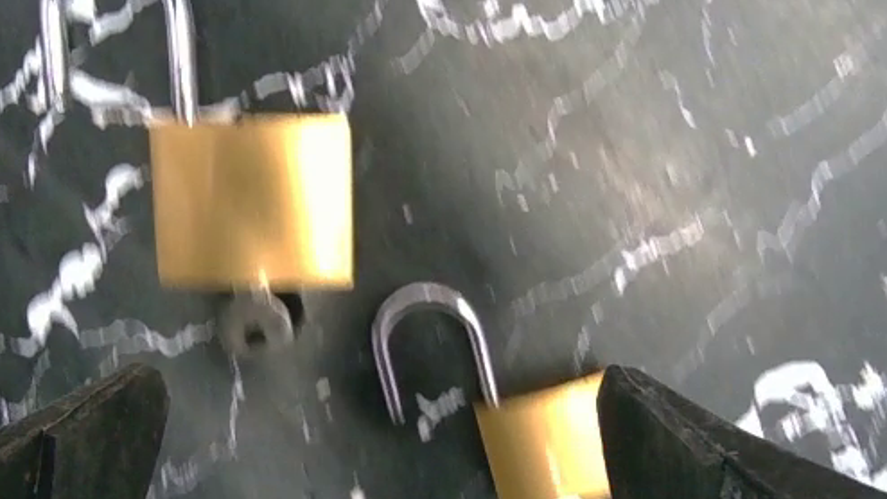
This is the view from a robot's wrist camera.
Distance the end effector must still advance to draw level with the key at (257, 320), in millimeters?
44 millimetres
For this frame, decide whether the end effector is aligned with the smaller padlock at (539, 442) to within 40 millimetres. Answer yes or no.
no
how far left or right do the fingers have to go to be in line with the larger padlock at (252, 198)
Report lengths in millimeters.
left 30 millimetres
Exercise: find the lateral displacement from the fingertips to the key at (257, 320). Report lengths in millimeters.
left 34 millimetres
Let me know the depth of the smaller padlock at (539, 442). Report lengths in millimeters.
201 millimetres
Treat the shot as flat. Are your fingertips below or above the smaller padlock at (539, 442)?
above
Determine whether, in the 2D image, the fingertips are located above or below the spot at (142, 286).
below
